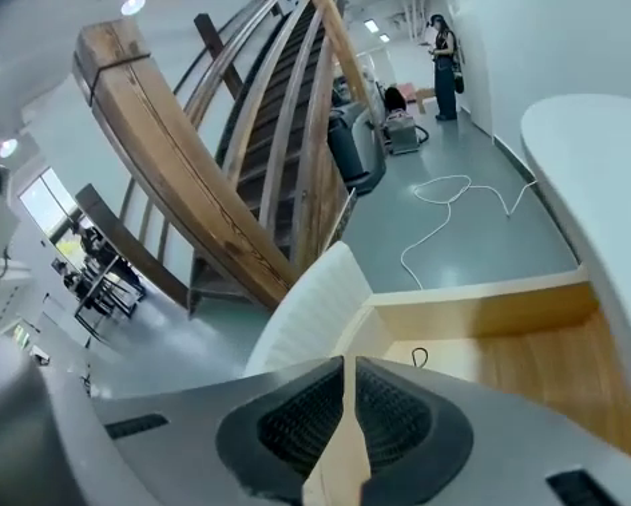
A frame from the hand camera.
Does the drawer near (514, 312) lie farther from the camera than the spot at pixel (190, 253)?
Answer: no
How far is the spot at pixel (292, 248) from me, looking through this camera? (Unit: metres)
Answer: 1.047 metres
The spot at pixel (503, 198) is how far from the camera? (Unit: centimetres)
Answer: 91.3 centimetres
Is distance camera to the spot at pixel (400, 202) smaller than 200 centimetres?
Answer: yes
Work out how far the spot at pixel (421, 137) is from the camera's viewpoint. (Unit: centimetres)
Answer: 209.9 centimetres
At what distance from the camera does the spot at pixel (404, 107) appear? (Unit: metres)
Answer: 2.431 metres
